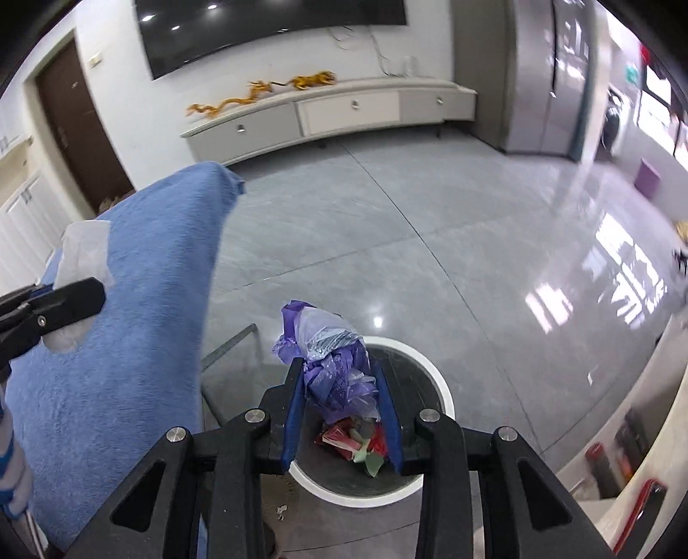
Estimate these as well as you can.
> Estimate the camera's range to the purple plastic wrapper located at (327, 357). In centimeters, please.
About 10.8cm.
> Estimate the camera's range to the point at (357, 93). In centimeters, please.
About 112.7cm.
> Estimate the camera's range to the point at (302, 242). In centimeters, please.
About 93.8cm.
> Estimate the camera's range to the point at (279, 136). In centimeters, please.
About 123.1cm.
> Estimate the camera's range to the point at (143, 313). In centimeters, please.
About 21.1cm.
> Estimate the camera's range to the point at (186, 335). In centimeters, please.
About 23.5cm.
